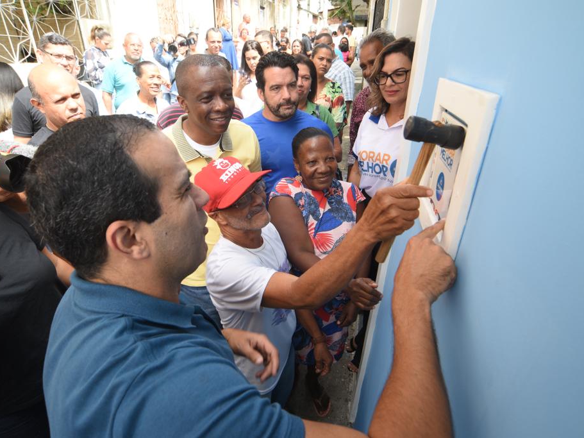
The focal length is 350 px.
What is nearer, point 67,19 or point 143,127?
point 143,127

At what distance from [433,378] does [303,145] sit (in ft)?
5.18

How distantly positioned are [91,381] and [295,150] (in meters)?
1.72

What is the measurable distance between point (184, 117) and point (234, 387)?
1983mm

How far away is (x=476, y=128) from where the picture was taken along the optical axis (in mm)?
702

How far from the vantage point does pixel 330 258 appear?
45.5 inches

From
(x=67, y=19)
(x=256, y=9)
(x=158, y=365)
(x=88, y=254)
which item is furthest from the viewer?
(x=256, y=9)

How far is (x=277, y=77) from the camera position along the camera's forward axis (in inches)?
103

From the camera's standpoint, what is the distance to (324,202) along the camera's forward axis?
2044 millimetres

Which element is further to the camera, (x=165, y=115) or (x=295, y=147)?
(x=165, y=115)

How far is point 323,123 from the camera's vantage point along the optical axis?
2798 millimetres

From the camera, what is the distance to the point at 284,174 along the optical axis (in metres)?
2.51

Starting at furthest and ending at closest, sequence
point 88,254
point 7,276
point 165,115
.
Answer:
point 165,115, point 7,276, point 88,254

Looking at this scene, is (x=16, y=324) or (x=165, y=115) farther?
(x=165, y=115)

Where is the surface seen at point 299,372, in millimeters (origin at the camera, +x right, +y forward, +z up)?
(51, 2620, -1132)

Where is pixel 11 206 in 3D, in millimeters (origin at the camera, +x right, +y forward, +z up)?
(-1195, 1473, 55)

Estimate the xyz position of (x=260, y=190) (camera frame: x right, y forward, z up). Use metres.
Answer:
(-0.15, 1.63, 0.13)

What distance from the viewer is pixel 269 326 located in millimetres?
1657

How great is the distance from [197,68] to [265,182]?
0.86 meters

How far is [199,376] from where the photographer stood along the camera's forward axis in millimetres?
700

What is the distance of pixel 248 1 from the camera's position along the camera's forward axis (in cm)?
1669

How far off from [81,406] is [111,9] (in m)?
8.70

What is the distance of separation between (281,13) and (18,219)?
2712cm
